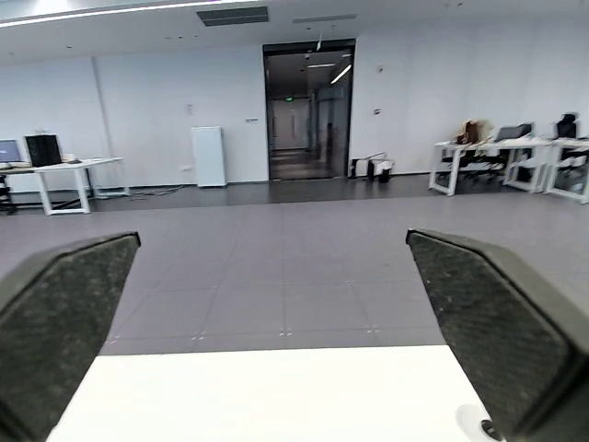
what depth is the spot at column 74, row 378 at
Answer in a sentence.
I'd say 6.7 centimetres.
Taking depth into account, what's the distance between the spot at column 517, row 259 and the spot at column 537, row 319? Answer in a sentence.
My estimate is 1.7 centimetres.
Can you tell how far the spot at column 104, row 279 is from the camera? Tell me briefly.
8.0 centimetres or so.
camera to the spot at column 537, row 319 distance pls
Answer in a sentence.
Its depth is about 5.1 centimetres.
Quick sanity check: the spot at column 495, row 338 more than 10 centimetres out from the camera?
no
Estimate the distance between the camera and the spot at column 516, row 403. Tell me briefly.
Approximately 5.4 centimetres.
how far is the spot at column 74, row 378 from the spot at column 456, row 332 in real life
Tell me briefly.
9.7 centimetres or so.
